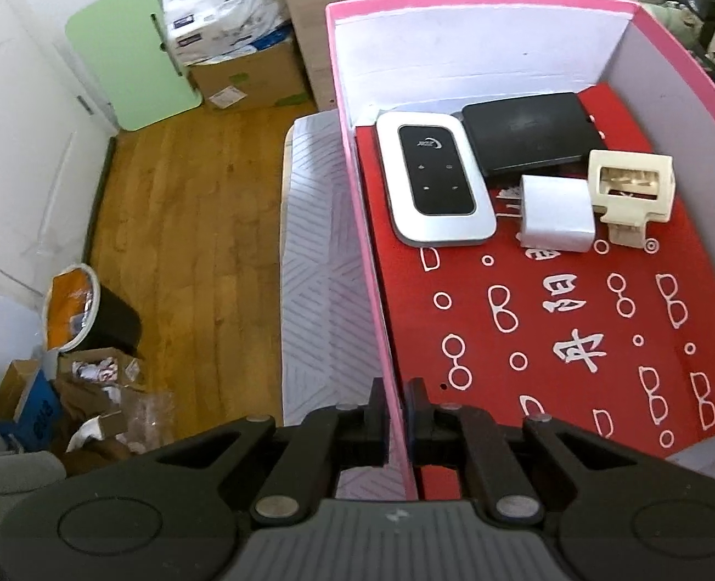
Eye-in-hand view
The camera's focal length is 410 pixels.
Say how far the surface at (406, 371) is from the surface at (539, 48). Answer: About 21.6 cm
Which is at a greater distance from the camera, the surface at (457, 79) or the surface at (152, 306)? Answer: The surface at (152, 306)
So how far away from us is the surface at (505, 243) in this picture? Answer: About 20.7 cm
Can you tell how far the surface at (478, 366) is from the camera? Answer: About 18.4 cm
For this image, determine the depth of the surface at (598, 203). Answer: About 18.7 cm
